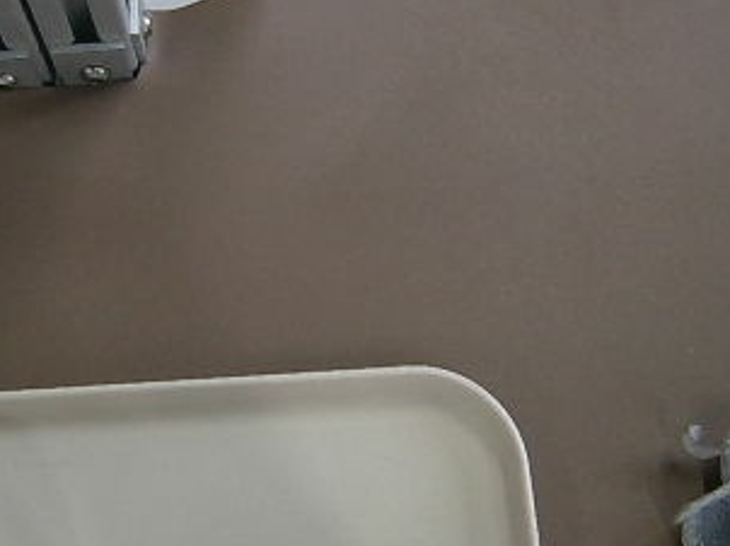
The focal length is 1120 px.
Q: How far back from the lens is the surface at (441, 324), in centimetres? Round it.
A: Depth: 38cm.
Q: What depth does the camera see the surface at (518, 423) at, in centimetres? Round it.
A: It's about 37cm away.
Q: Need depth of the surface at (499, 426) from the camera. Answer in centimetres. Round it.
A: Looks like 36cm.
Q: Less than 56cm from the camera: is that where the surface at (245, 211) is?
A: yes
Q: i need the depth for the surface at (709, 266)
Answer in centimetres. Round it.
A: It's 39cm away.
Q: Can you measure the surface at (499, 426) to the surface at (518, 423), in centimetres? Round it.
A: ~1cm
